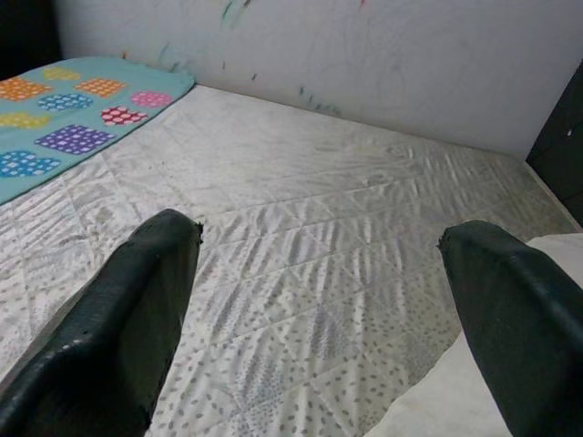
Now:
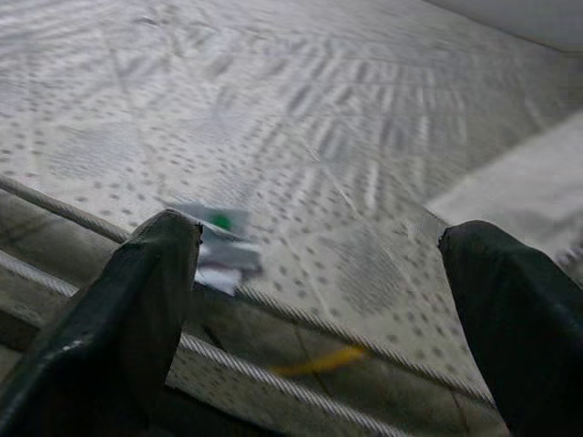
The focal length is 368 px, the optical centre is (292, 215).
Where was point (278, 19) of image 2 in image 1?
[213, 194]
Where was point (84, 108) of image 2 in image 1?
out of view
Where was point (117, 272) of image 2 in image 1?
on the gripper
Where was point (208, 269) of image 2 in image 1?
out of view
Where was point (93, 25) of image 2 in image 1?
[14, 263]
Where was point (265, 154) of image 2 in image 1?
[183, 418]
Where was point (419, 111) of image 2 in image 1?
[355, 288]
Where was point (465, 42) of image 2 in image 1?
[402, 168]
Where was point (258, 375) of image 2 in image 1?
out of view
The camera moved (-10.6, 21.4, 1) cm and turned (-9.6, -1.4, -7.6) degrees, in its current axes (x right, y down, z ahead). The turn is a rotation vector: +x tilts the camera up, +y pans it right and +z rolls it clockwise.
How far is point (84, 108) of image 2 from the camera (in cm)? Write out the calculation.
Match in image 1: out of view, so can't triangulate
Estimated depth ~ 41.9 cm
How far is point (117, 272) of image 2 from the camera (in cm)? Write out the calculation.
Match in image 1: it moves with the camera, so can't triangulate
Estimated depth ~ 6.5 cm
